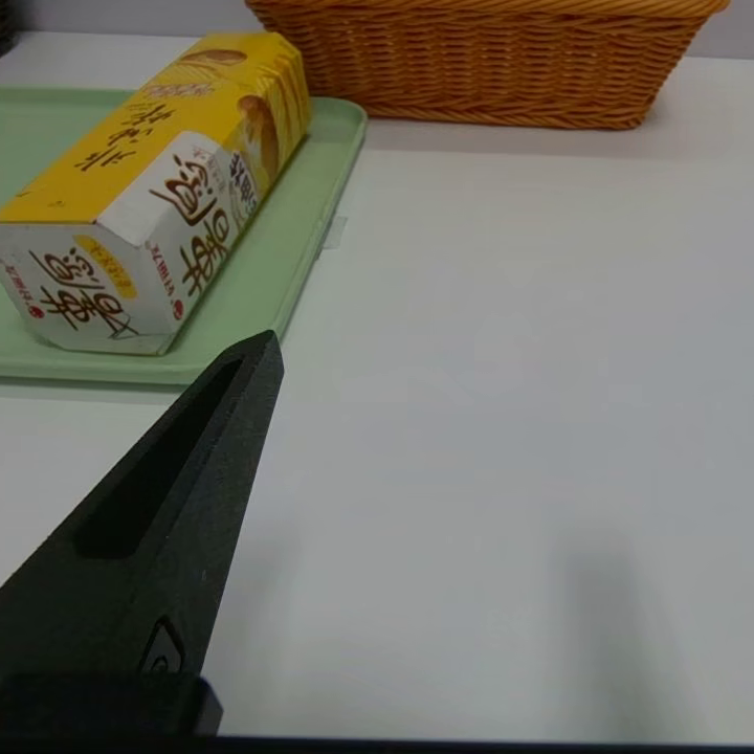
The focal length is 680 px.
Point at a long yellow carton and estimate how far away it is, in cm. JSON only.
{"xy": [151, 183], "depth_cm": 25.5}
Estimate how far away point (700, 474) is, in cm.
23.8
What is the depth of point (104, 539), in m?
0.078
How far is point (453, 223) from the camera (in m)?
0.358
